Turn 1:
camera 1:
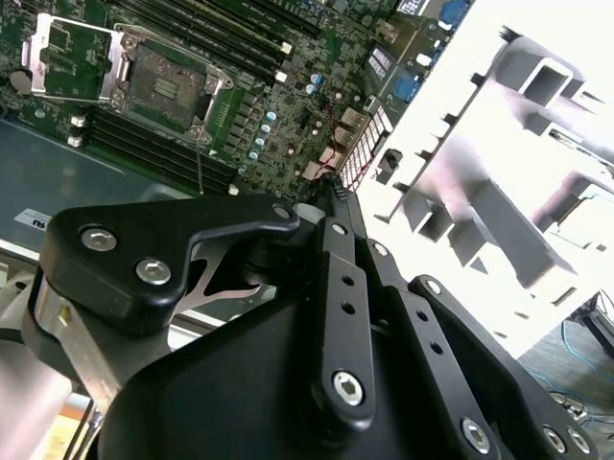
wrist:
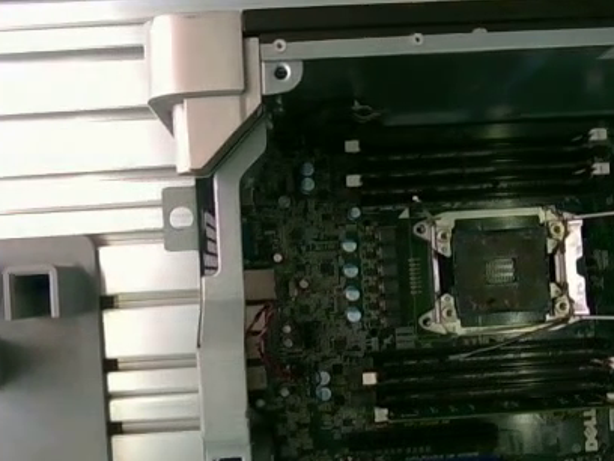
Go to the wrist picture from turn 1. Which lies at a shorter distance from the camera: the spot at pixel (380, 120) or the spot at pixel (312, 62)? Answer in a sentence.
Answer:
Comparing the spot at pixel (380, 120) with the spot at pixel (312, 62), the nearer to the camera is the spot at pixel (312, 62).
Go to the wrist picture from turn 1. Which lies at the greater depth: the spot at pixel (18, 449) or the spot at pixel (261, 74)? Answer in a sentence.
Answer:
From the camera's viewpoint, the farther of the spot at pixel (18, 449) and the spot at pixel (261, 74) is the spot at pixel (18, 449).
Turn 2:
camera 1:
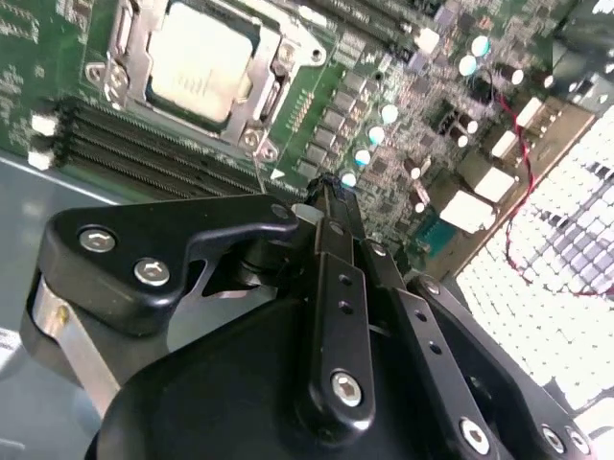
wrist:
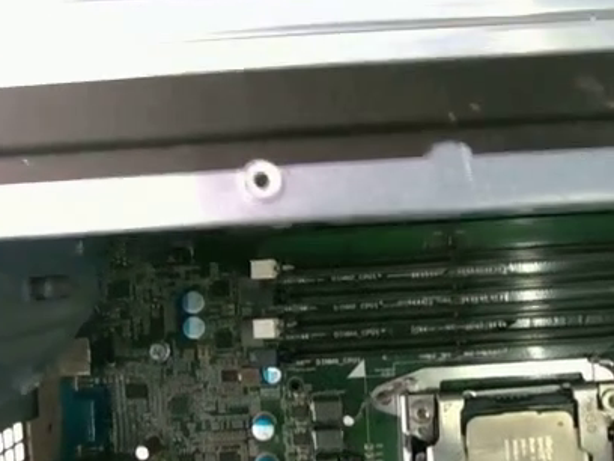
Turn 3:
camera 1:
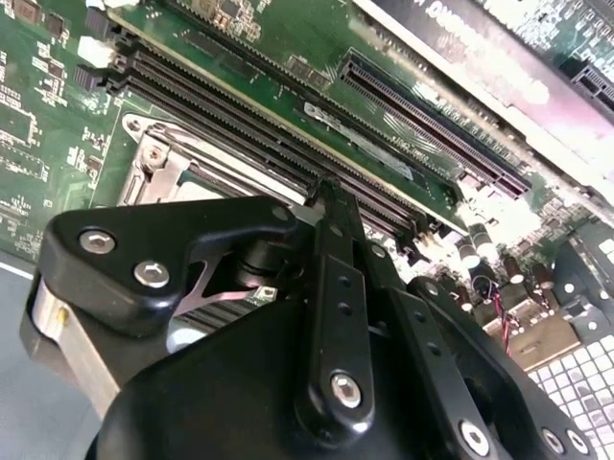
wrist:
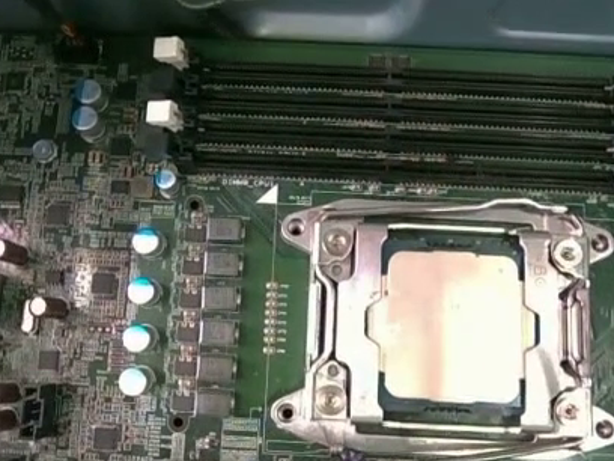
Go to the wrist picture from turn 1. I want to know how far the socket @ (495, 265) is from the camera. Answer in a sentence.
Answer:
Measured from the camera, the socket @ (495, 265) is 36.3 cm away.
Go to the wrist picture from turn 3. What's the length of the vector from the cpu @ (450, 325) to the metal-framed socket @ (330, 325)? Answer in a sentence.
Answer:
Measured in 3D, the distance from the cpu @ (450, 325) to the metal-framed socket @ (330, 325) is 3.5 cm.
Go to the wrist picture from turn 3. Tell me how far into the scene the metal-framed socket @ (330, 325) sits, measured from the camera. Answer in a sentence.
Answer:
From the lens, the metal-framed socket @ (330, 325) is about 17.6 cm away.
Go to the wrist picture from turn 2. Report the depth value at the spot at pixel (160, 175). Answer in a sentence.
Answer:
The depth of the spot at pixel (160, 175) is 7.3 cm.
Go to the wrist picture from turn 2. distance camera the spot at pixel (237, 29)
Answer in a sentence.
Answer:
From where the picture was taken, the spot at pixel (237, 29) is about 24.8 cm away.
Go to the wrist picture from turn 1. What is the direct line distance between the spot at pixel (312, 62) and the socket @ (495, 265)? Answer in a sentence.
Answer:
Taking depth into account, the spot at pixel (312, 62) and the socket @ (495, 265) are 20.0 cm apart.
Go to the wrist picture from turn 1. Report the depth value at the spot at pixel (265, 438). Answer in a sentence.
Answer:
From where the picture was taken, the spot at pixel (265, 438) is about 33.3 cm away.
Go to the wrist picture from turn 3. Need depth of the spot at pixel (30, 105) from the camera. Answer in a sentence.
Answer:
From the lens, the spot at pixel (30, 105) is about 19.4 cm away.
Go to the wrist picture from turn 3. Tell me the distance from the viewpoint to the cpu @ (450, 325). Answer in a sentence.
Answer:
The z-distance from the camera to the cpu @ (450, 325) is 17.4 cm.
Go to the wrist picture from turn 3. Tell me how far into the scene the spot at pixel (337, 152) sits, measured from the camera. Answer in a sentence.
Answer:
From the lens, the spot at pixel (337, 152) is about 19.2 cm away.
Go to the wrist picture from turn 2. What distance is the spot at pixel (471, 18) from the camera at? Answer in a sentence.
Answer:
The range from the camera to the spot at pixel (471, 18) is 25.0 cm.
